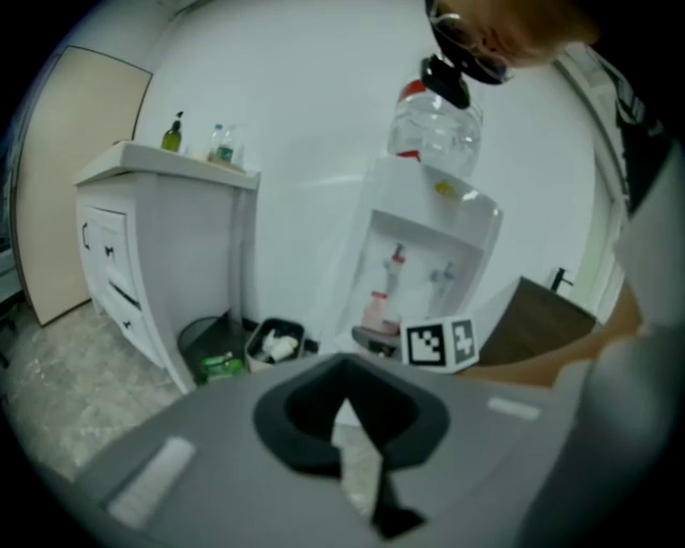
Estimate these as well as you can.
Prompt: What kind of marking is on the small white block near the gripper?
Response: black and white square code patterns

Prompt: does the dispenser near x=428, y=258 sit further than 10 inches away from the lens
Response: yes

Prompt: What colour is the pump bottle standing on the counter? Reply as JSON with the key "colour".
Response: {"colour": "green"}

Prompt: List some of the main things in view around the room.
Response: water dispenser, white cabinet, bottles, bins, door, person

Prompt: What is the direct line distance between the point at x=463, y=154 and the dispenser near x=428, y=258?
Response: 10.9 inches

Prompt: Which is farther out, the point at x=406, y=289 or the point at x=289, y=265?
Response: the point at x=289, y=265

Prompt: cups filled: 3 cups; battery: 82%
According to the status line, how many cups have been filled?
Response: 3 cups

